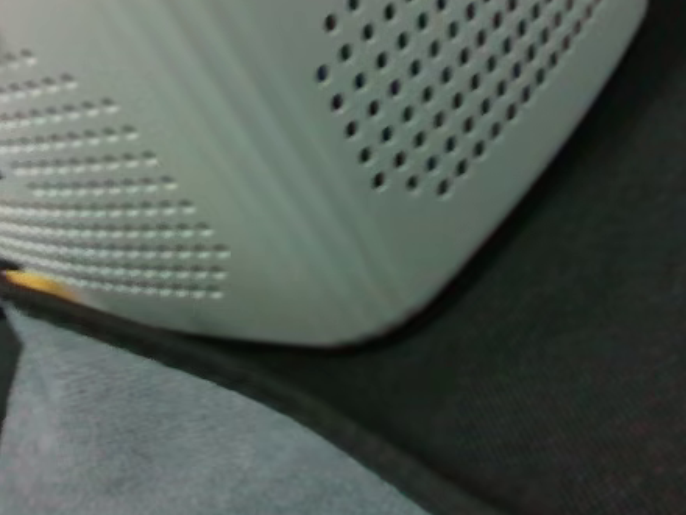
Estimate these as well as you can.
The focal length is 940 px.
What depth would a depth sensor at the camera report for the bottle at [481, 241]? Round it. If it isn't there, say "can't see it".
can't see it

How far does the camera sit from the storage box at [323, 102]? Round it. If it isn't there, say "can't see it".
roughly 28 cm

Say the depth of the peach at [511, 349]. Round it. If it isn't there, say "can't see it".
can't see it

